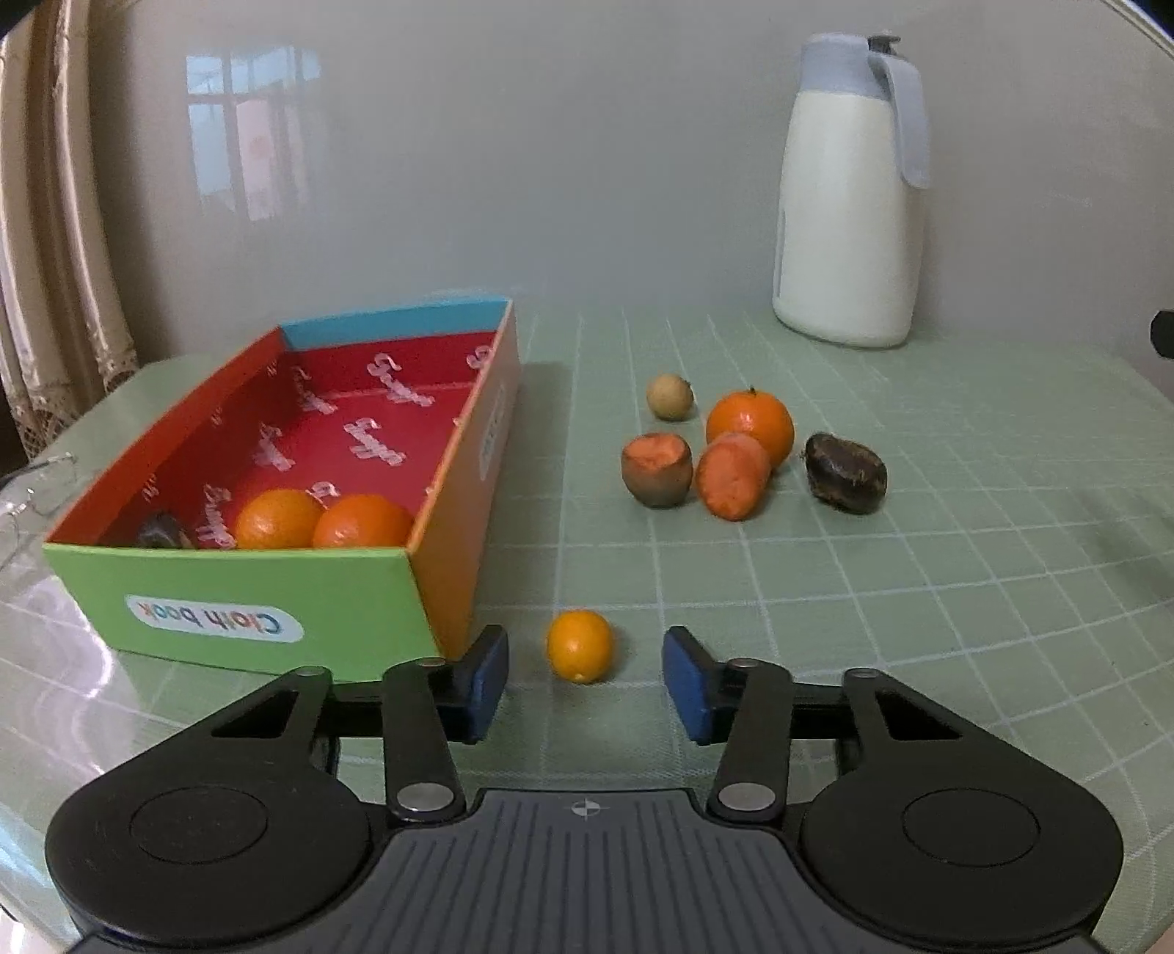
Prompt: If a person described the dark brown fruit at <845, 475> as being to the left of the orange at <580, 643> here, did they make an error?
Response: yes

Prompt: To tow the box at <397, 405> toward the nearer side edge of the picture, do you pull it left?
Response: yes

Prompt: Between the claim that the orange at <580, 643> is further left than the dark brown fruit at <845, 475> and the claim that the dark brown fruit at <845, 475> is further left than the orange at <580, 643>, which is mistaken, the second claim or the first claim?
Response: the second claim

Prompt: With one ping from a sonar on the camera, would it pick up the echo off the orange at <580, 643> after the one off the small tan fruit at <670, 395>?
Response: no

